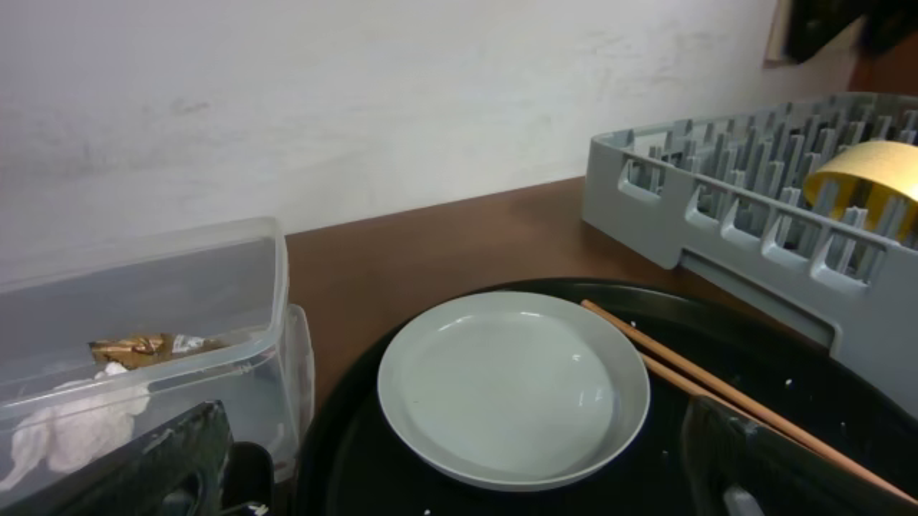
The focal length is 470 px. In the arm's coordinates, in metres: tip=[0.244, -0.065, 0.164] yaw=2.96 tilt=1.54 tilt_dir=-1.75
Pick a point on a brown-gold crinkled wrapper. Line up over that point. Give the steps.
Brown-gold crinkled wrapper: at (141, 350)
Going straight down, the gripper lands: below the picture
Gap right in the picture ≈ -0.266 m
Gap up in the picture ≈ 0.224 m
Picture right, in the arm's axes = (cos(yaw), sin(yaw)) = (cos(2.96), sin(2.96)) = (-0.984, 0.181)
Picture up, in the arm's axes = (-sin(yaw), cos(yaw)) = (-0.181, -0.984)
Move = gap right × picture right + gap up × picture up = -0.266 × (-0.984, 0.181) + 0.224 × (-0.181, -0.984) = (0.221, -0.269) m
Target = tip + move = (0.244, -0.065) + (0.221, -0.269) = (0.465, -0.334) m
Distance to move = √(0.221² + (-0.269)²) = 0.348 m
Lined up before the move (within 0.02 m)? 0.348 ≥ 0.02, so no
